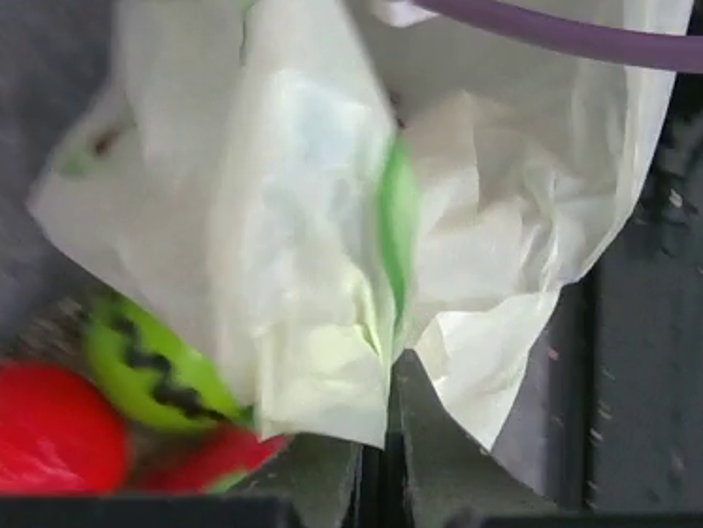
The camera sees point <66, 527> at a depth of 0.034 metres.
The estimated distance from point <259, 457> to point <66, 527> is 0.313 metres.
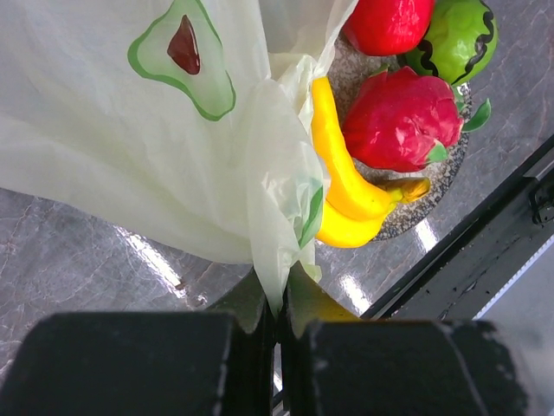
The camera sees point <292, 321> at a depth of 0.074 metres.
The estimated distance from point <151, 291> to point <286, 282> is 0.256 metres.
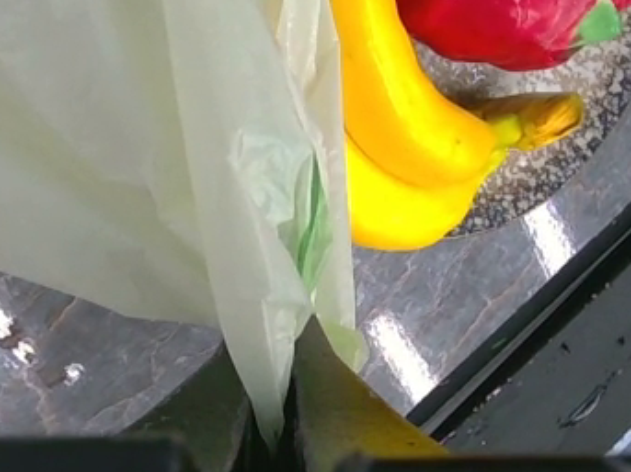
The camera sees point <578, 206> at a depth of 0.437 metres.
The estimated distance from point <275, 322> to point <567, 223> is 0.367 metres.
